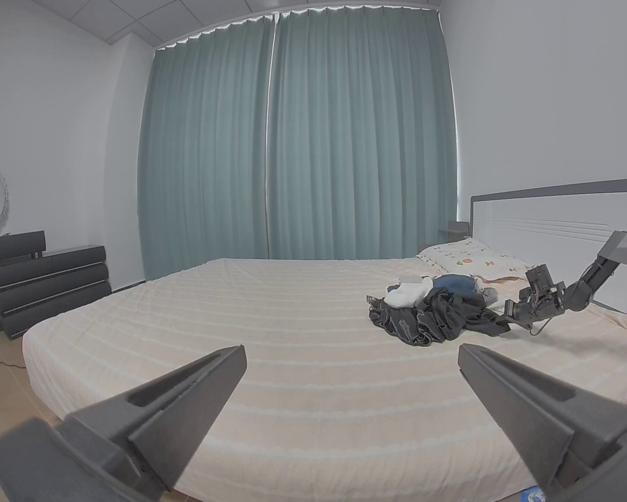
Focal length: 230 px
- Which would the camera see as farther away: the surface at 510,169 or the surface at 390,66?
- the surface at 390,66
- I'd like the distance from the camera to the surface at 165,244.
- approx. 2.29 meters
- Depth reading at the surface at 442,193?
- approx. 1.74 meters
